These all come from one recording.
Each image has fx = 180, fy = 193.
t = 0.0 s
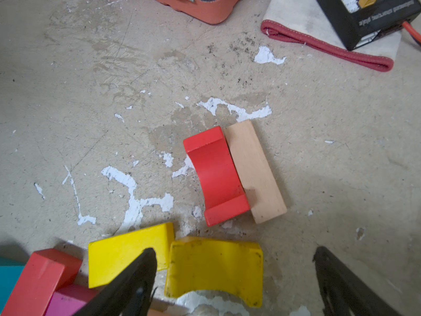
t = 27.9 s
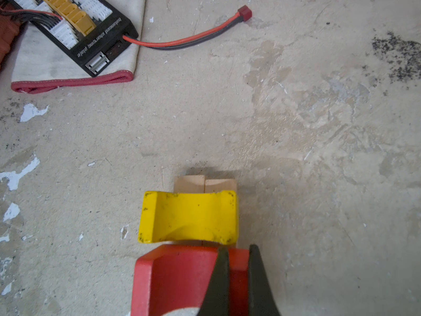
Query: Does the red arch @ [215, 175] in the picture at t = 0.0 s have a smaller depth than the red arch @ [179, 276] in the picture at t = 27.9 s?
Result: nope
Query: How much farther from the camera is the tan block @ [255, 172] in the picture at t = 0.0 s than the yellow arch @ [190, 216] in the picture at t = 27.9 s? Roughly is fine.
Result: 26 mm
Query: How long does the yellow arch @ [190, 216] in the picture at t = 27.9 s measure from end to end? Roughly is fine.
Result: 59 mm
